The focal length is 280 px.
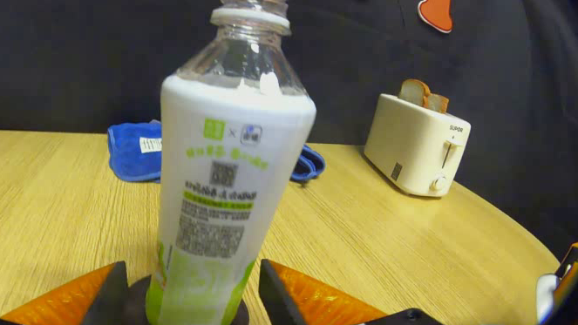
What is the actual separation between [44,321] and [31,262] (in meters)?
0.143

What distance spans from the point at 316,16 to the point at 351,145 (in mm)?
345

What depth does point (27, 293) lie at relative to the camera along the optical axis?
0.116 metres

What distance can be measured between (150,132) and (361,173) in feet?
1.281

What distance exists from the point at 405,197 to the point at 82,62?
607 millimetres

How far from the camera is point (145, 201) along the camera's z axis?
0.926 ft

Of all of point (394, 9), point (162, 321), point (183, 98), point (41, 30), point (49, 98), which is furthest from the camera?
point (394, 9)

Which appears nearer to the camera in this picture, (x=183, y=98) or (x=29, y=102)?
(x=183, y=98)

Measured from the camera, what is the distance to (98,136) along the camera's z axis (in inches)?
15.71

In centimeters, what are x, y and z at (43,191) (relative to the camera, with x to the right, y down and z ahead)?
(-27.7, 4.4, 22.8)

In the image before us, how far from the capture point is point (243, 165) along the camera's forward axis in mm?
88

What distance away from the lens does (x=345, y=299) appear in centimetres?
11.8

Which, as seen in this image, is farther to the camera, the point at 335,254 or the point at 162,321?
the point at 335,254

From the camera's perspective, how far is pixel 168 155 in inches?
3.56

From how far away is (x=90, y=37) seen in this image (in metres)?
0.308

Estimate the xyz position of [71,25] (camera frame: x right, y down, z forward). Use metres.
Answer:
(-0.315, -0.249, 0.282)

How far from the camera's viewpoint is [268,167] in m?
0.092

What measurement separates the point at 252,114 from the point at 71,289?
122 millimetres

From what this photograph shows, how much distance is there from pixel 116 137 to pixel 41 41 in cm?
23.4

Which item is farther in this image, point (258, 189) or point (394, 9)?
point (394, 9)

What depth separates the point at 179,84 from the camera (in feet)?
0.263

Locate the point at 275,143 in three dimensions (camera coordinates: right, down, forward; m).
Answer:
(-0.004, -0.007, 0.088)

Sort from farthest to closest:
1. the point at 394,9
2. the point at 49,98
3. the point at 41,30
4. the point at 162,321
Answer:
the point at 394,9, the point at 49,98, the point at 41,30, the point at 162,321
